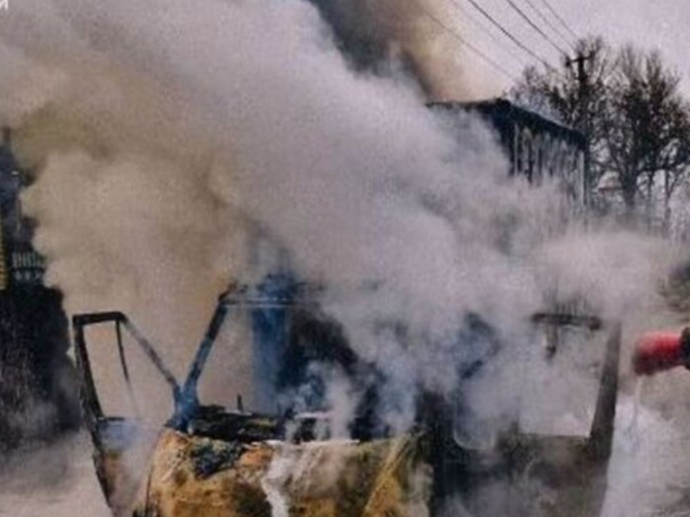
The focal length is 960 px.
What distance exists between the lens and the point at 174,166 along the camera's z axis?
23.8 ft

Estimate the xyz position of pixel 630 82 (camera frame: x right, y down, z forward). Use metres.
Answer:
(13.44, -8.31, 45.16)

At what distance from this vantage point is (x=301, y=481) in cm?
513

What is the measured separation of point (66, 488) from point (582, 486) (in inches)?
211

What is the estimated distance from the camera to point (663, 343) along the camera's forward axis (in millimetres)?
6425

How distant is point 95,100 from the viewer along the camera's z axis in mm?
7117

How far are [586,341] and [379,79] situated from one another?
2.86 m

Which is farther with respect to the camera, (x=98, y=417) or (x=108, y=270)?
(x=108, y=270)

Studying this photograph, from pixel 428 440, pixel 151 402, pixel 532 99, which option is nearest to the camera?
pixel 428 440

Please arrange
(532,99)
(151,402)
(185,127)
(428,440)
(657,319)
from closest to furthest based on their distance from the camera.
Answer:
(428,440), (185,127), (151,402), (657,319), (532,99)

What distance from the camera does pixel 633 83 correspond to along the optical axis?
44593 mm

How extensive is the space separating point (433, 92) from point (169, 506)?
11.0 metres

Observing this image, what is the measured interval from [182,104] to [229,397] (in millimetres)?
1990

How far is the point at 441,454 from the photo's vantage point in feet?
17.6

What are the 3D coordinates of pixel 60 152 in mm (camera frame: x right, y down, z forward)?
(-2483, -919, 8713)

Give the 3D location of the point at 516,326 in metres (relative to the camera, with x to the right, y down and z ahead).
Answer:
(1.04, 0.41, 5.79)

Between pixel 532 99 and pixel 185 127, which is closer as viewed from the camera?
pixel 185 127

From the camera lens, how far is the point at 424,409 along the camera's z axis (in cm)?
549

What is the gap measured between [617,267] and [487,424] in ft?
8.70

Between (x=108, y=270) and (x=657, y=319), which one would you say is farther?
(x=657, y=319)

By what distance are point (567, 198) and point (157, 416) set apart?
6316mm

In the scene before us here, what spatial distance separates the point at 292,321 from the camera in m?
6.25

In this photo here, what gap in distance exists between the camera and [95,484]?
28.9 ft
